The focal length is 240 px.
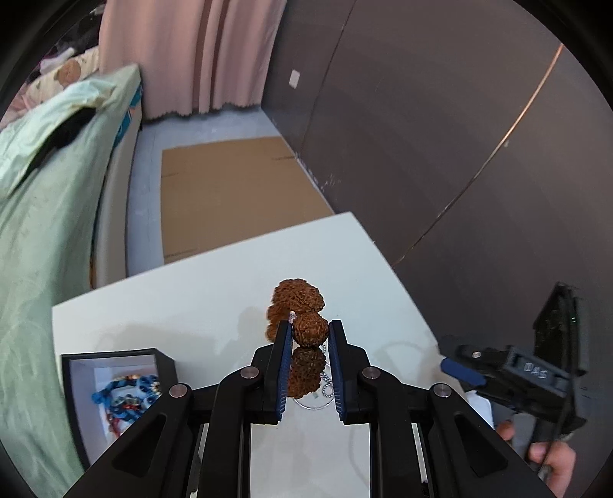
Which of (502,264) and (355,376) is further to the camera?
(502,264)

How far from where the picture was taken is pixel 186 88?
921 mm

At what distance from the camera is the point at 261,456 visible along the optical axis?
0.522ft

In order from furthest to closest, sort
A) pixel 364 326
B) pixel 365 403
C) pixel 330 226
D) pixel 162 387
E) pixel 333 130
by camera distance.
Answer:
pixel 333 130
pixel 330 226
pixel 364 326
pixel 162 387
pixel 365 403

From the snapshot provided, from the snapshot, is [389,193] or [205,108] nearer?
[389,193]

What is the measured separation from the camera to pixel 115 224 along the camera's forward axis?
19.05 inches

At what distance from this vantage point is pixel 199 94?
0.997 m

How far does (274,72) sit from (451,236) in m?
1.352

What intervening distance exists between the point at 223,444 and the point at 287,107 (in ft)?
4.446

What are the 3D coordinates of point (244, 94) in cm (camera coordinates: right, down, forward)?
(-40.2, -107.9, 114.9)

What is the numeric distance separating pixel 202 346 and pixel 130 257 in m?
0.681

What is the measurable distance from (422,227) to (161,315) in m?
0.638

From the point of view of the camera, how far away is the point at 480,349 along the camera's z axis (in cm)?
14.1

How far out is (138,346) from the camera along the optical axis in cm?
17.8

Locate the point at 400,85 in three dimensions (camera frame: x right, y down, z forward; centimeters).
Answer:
(26.4, -52.2, 49.3)

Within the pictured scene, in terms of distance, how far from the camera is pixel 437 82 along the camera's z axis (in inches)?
15.55

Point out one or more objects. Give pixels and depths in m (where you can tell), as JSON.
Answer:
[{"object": "white counter", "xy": [191, 298], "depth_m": 0.219}, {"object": "black jewelry box", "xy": [72, 402]}, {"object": "brown bead bracelet", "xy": [303, 325]}, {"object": "silver chain necklace", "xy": [325, 386]}]

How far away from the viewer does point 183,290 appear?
0.724ft
